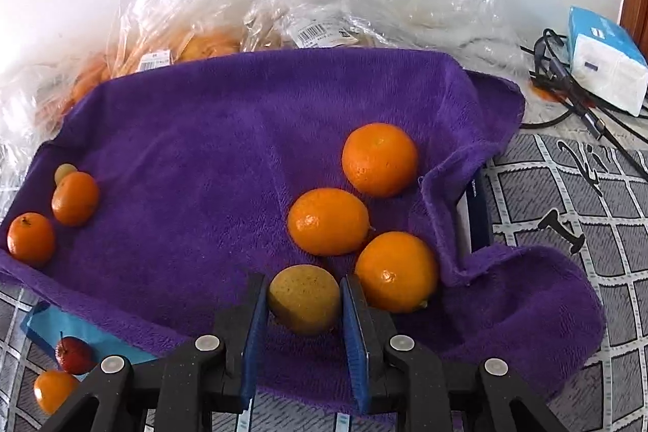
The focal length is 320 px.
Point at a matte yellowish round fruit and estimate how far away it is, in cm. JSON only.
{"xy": [305, 299], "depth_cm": 10.3}
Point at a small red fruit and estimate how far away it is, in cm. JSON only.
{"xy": [72, 355], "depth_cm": 12.2}
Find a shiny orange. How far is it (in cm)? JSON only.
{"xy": [397, 271], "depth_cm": 11.2}
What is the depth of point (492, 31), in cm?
23.0
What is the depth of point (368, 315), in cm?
9.0
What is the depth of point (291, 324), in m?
0.104
